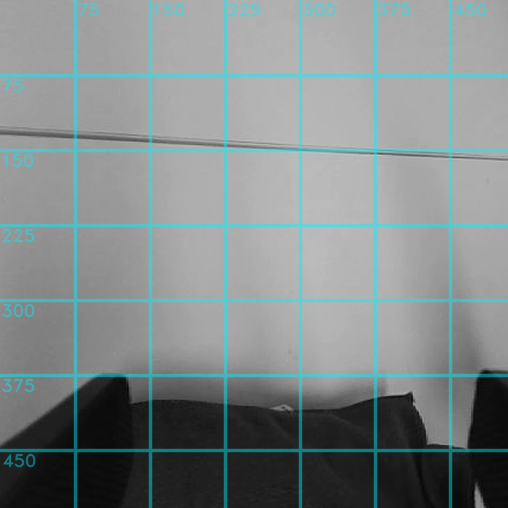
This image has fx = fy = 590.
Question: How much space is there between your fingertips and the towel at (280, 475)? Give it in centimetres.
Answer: 16

